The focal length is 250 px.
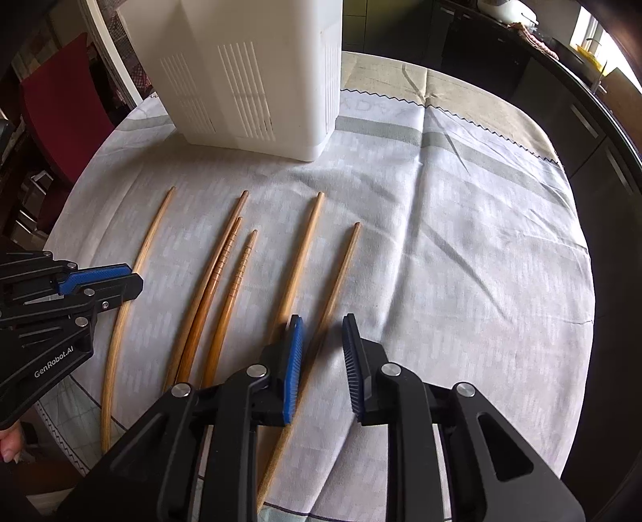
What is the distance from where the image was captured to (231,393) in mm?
65

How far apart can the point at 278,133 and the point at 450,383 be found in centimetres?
18.7

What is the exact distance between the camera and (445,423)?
0.201ft

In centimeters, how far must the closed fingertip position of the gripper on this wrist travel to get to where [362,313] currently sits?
2.5

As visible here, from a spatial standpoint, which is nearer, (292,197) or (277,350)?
(277,350)

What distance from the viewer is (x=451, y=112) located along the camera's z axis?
0.195 metres

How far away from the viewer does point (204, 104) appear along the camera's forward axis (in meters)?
0.133

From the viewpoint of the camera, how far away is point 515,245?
0.140 meters

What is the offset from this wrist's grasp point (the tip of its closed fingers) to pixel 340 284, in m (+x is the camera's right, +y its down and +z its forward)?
(0.011, -0.026, 0.007)

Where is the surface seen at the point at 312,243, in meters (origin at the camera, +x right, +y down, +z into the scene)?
(-0.004, -0.013, 0.146)

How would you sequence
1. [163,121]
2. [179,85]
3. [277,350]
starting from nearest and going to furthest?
[277,350] < [179,85] < [163,121]

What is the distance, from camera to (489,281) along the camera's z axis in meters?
0.133

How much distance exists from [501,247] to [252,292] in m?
0.170

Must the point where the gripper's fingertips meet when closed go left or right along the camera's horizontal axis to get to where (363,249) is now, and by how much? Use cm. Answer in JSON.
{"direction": "right", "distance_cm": 2.5}

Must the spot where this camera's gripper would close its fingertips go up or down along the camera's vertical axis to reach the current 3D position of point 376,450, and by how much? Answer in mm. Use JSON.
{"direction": "down", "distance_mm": 63}

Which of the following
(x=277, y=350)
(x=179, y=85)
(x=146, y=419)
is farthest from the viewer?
(x=179, y=85)

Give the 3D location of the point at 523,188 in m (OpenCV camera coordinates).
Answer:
(0.187, -0.070, 0.160)

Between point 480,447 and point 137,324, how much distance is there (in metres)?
0.189

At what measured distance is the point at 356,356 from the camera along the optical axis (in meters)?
0.086

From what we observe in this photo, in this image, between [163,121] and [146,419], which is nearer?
[146,419]

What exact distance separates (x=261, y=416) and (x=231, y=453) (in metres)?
0.020

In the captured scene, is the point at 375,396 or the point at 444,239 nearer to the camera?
the point at 375,396

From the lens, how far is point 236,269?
5.61 inches

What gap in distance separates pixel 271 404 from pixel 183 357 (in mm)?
85

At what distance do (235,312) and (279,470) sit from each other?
0.096m

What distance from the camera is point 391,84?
0.213 m

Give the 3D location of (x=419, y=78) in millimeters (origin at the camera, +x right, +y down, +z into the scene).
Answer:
(123, -229, 222)
